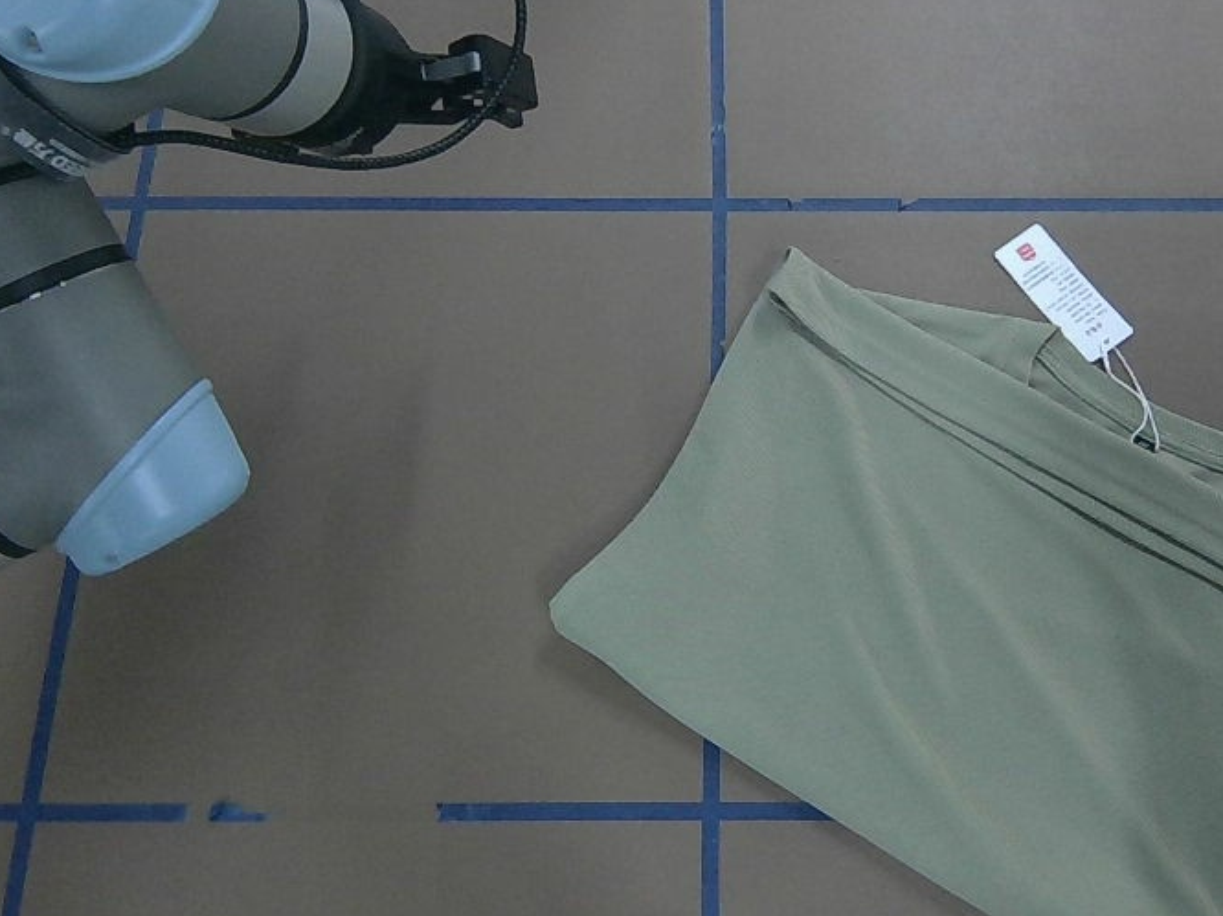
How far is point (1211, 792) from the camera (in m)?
0.760
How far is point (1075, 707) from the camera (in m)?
0.771
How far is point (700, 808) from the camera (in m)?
0.760
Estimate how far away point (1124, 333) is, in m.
0.866
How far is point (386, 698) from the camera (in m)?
0.778
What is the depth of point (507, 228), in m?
0.892
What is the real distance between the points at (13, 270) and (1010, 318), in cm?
59.4
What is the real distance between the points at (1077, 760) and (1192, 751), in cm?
7.1
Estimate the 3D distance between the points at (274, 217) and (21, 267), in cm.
43.3
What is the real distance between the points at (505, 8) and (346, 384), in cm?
30.9
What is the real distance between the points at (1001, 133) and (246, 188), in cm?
53.6
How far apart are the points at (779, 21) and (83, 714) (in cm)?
65.3
